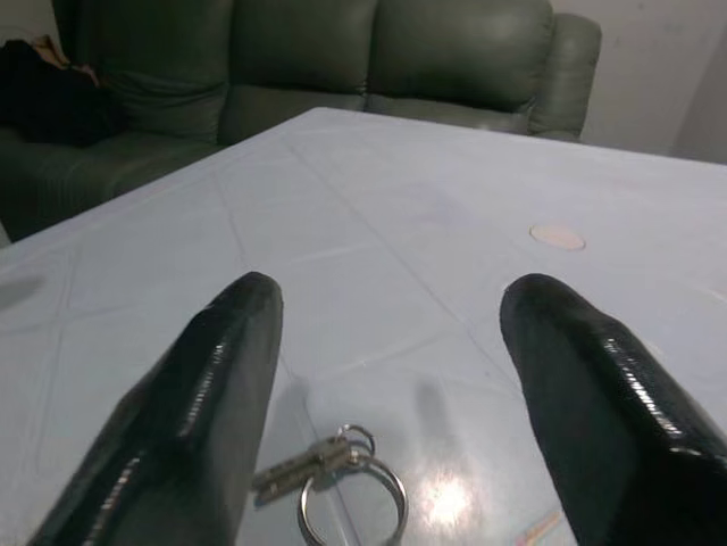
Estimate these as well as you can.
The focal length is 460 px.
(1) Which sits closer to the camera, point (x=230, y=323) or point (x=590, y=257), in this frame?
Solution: Of point (x=230, y=323) and point (x=590, y=257), the camera is closer to point (x=230, y=323).
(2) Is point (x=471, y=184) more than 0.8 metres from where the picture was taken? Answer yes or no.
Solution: No
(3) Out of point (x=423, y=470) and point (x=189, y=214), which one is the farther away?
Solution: Ranking point (x=423, y=470) and point (x=189, y=214) by depth, the farther comes out as point (x=189, y=214).
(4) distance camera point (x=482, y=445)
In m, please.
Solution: Looking through the camera, point (x=482, y=445) is about 0.21 metres away.
